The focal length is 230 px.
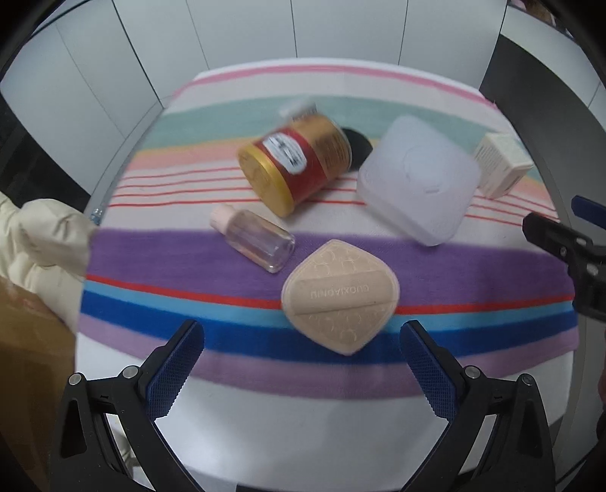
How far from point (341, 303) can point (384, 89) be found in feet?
0.948

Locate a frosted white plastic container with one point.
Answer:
(419, 180)

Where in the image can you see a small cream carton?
[502,170]

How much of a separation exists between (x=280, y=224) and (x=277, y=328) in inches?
2.93

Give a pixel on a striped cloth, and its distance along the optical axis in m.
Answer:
[159,250], 0.168 m

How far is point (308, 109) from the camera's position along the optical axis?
0.606 feet

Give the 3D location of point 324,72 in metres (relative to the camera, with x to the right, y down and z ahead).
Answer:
(0.034, -0.270, 0.263)

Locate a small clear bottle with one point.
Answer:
[255,237]

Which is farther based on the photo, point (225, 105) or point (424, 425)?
point (225, 105)

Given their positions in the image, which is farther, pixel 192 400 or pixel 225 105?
pixel 225 105

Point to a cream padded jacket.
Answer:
(42, 235)

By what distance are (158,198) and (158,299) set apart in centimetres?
10.1

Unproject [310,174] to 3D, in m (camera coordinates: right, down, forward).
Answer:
(0.006, -0.050, 0.139)

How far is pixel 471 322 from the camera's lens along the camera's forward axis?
0.131 metres

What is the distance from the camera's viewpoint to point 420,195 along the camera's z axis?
0.445 feet

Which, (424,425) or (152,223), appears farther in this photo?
(152,223)

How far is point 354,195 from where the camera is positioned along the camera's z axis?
175mm

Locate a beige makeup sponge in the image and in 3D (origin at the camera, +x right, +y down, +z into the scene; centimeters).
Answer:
(340,296), at (2.2, 2.4, 13.0)

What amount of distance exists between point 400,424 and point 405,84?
0.398 m

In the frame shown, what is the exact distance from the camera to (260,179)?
0.479 feet

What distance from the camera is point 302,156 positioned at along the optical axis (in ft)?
0.434

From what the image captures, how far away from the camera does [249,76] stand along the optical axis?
27.2 cm

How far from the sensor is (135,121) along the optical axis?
902mm
